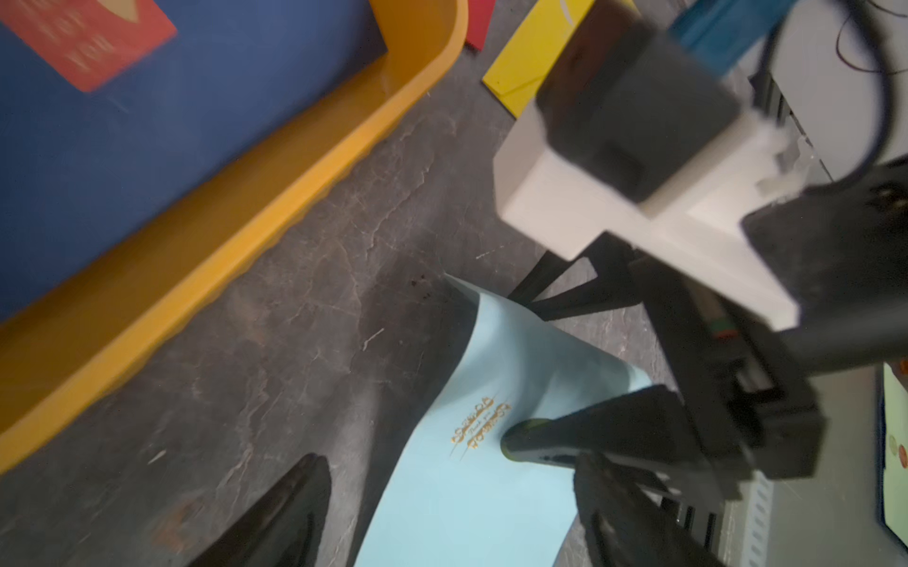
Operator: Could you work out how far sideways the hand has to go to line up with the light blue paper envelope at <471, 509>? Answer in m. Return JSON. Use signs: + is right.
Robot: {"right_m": 0.010}
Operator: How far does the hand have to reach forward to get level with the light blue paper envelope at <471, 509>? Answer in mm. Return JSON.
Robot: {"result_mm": 36}
